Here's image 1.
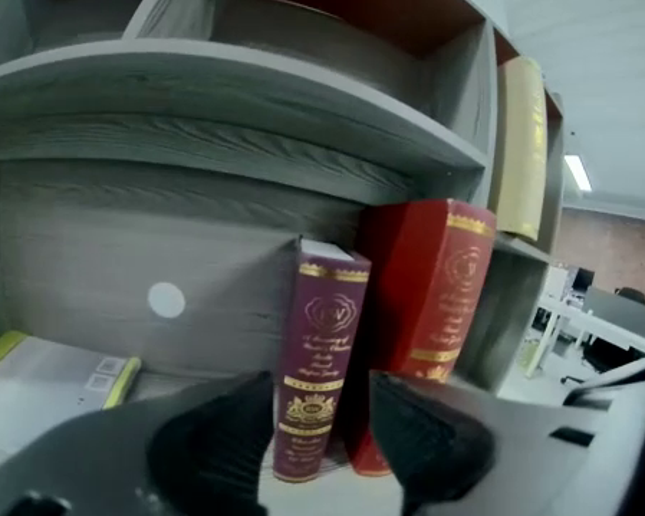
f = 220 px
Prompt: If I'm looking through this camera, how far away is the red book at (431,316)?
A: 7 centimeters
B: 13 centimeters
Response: B

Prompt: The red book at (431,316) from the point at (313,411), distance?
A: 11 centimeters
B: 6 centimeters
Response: A

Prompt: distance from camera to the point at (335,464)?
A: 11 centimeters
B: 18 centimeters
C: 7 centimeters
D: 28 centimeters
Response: B

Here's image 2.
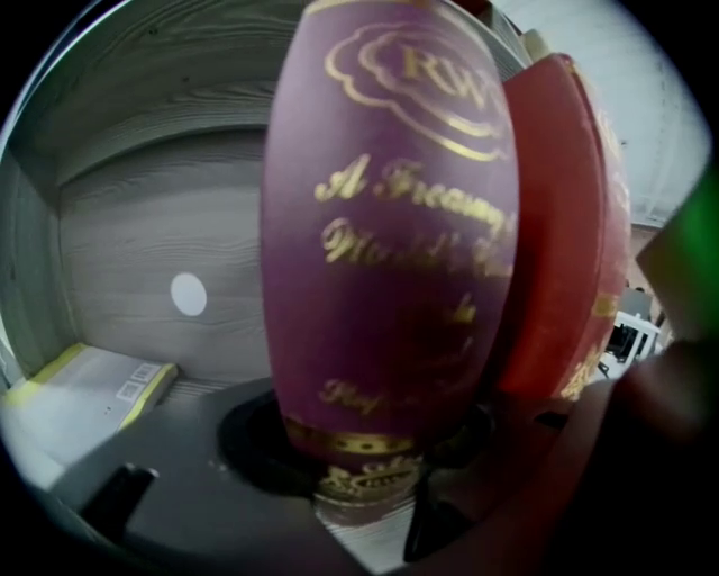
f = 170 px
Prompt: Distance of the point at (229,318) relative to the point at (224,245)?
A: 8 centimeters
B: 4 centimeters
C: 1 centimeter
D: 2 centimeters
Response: A

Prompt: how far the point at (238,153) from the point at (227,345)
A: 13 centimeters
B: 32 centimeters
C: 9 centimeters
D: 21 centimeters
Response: D

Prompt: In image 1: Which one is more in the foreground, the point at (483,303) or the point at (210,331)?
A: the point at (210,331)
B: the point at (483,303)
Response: A

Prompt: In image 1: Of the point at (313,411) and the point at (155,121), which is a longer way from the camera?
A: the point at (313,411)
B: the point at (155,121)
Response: B

